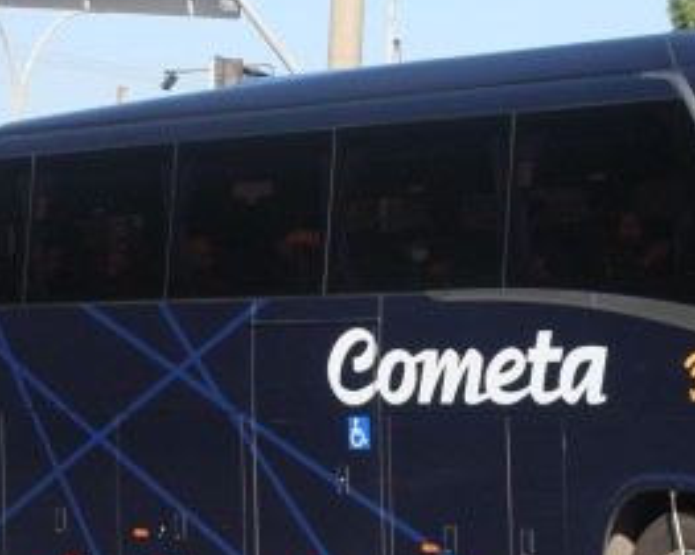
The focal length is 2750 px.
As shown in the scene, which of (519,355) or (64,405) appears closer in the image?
(519,355)

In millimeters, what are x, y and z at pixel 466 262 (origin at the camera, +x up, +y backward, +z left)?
(87, -16703, -721)

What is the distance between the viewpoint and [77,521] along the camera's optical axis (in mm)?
19969

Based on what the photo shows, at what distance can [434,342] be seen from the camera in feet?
55.5

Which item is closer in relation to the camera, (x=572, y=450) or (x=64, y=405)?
(x=572, y=450)

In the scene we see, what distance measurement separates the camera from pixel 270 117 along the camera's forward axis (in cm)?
1836

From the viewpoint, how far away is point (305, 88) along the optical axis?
18.2 m

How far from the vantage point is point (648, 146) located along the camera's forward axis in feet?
51.1

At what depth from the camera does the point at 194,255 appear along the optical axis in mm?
18782

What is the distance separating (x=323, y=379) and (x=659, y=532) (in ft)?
9.64

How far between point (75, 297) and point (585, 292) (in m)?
5.13

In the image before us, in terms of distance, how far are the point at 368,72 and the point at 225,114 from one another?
1.40 metres

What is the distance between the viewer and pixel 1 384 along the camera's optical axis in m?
20.5

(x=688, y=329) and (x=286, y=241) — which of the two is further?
(x=286, y=241)

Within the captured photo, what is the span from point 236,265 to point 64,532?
2851 millimetres

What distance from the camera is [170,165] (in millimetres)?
19084

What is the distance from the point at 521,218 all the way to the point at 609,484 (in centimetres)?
167

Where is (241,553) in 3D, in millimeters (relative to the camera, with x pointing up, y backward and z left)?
(-1837, -18508, 700)

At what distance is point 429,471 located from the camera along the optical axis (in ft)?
56.1

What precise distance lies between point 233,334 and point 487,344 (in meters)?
2.46

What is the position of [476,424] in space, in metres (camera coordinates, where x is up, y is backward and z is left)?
(-0.89, -16.72, -0.79)
